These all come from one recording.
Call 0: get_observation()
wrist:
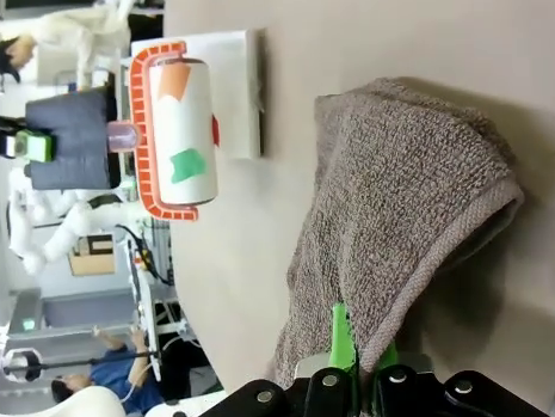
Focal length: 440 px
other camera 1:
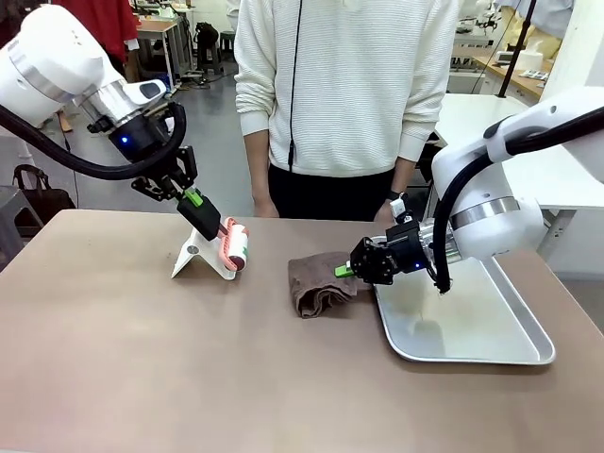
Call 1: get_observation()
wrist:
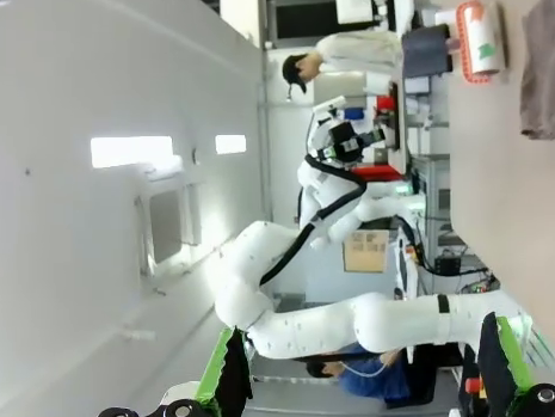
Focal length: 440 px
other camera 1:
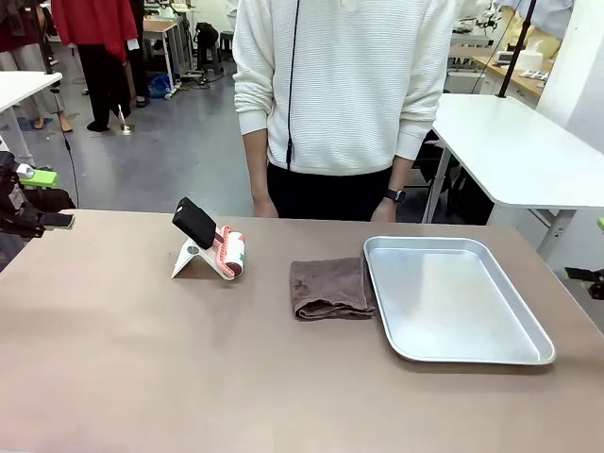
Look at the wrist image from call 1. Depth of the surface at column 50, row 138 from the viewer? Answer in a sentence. The camera is separated from the surface at column 50, row 138 by 83.0 inches.
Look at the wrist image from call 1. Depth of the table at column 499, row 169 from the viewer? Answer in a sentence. From where the picture was taken, the table at column 499, row 169 is about 26.1 inches away.
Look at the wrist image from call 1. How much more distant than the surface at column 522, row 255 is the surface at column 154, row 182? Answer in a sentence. From the camera, the surface at column 154, row 182 is more distant than the surface at column 522, row 255 by 104.2 inches.
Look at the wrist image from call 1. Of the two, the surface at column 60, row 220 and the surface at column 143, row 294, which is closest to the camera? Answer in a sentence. The surface at column 60, row 220 and the surface at column 143, row 294 differ in depth, and the closer of them is the surface at column 60, row 220.
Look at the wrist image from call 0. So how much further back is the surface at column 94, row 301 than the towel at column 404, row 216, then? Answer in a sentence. Compared with the towel at column 404, row 216, the surface at column 94, row 301 is farther from the lens by 203.7 inches.
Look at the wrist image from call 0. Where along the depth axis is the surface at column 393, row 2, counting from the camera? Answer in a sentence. The camera is separated from the surface at column 393, row 2 by 7.3 inches.
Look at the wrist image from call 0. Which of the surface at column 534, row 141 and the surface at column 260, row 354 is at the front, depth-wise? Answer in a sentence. When the surface at column 534, row 141 and the surface at column 260, row 354 are compared by distance to the camera, the closer is the surface at column 534, row 141.
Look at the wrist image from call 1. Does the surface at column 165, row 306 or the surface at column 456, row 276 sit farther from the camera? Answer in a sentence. Of the pair the surface at column 165, row 306 and the surface at column 456, row 276, the one farther out is the surface at column 165, row 306.
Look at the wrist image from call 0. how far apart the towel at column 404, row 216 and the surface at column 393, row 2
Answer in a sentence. The distance separating the towel at column 404, row 216 and the surface at column 393, row 2 is roughly 4.6 inches.
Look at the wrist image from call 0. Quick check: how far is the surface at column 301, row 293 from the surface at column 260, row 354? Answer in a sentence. The distance of the surface at column 301, row 293 from the surface at column 260, row 354 is about 9.3 inches.
